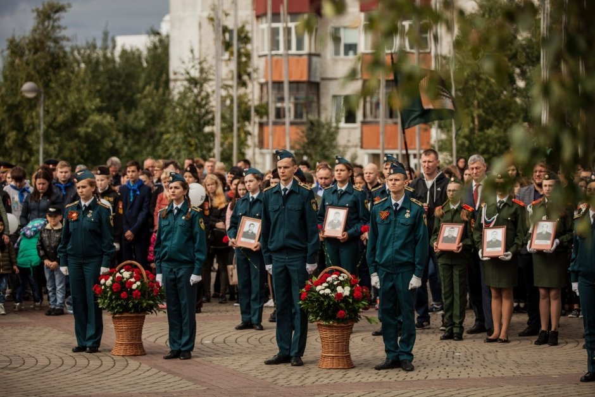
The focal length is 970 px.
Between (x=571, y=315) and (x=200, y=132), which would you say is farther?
(x=200, y=132)

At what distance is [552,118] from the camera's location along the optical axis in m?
4.50

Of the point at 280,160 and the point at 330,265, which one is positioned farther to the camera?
the point at 330,265

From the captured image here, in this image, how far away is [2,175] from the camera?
19922 millimetres

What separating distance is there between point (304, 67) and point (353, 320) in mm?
40797

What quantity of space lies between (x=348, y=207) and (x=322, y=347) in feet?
11.3

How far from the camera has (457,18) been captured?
467cm

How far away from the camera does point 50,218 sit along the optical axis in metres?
15.9

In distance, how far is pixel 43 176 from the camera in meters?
16.6

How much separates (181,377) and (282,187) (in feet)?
8.28

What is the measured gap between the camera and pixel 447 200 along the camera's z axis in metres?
13.8

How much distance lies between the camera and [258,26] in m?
52.7

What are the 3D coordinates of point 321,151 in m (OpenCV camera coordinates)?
(1.01, -1.94, 40.22)

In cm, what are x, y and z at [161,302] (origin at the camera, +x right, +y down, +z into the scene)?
(-171, 131, 1227)

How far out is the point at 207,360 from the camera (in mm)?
11547

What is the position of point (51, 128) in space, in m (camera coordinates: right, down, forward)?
(-10.57, -3.02, 41.75)

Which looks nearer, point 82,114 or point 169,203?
point 169,203

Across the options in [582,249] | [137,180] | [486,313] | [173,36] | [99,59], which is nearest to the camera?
[582,249]

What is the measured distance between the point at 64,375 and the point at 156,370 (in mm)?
1006

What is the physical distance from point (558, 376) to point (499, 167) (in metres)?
6.75

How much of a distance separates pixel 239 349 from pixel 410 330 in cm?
253

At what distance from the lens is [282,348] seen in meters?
11.3

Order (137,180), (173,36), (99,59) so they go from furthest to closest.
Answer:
1. (99,59)
2. (173,36)
3. (137,180)
